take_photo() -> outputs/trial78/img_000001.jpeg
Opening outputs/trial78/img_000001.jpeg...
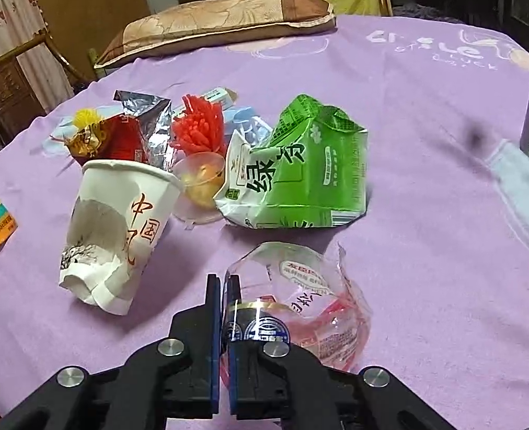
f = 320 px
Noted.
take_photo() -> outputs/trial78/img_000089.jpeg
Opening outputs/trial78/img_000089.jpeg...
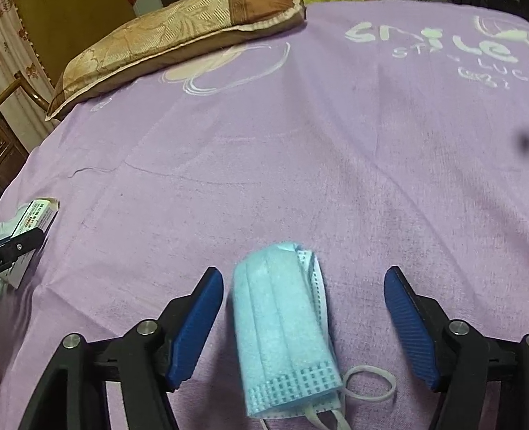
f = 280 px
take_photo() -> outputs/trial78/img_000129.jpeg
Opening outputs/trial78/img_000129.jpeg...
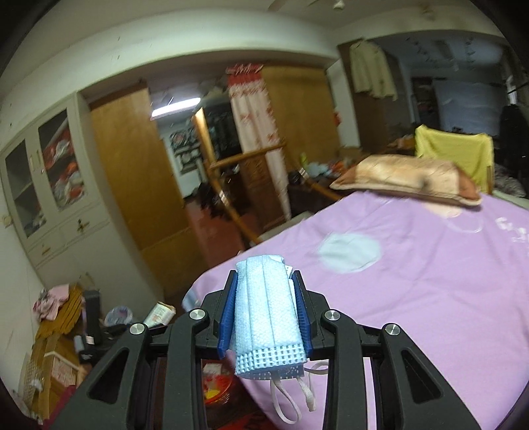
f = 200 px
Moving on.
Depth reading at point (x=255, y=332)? approx. 7.9cm
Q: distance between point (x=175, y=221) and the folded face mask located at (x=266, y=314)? approx. 174.3cm
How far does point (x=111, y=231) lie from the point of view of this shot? approx. 103.9cm
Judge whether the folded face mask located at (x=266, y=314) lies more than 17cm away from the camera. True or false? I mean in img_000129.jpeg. false
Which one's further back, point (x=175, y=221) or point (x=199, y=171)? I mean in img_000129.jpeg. point (x=199, y=171)
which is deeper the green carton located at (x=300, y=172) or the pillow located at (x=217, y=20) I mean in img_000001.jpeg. the pillow
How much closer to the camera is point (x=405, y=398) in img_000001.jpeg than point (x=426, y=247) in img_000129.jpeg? 30.6cm
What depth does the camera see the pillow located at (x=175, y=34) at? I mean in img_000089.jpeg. approx. 39.1cm
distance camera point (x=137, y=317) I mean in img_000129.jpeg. approx. 123.8cm
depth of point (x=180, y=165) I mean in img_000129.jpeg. approx. 472.9cm
